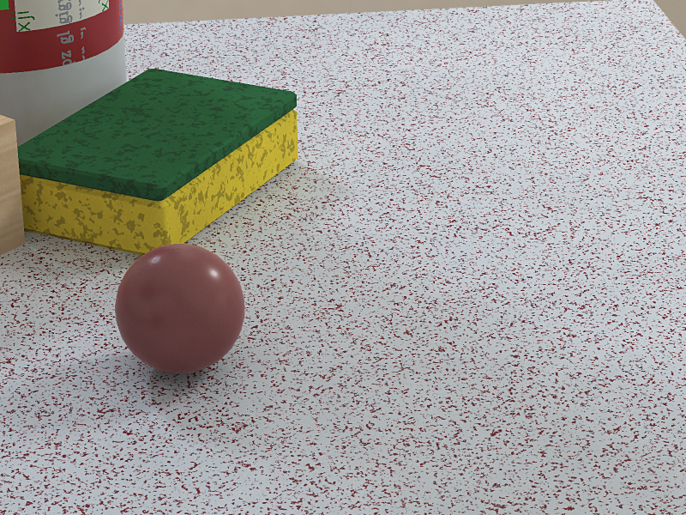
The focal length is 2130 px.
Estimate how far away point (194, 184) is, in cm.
74.1
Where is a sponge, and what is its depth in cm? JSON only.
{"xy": [155, 160], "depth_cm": 74.1}
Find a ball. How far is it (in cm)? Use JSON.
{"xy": [179, 308], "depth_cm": 63.4}
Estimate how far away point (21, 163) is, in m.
0.743
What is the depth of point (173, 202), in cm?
72.9
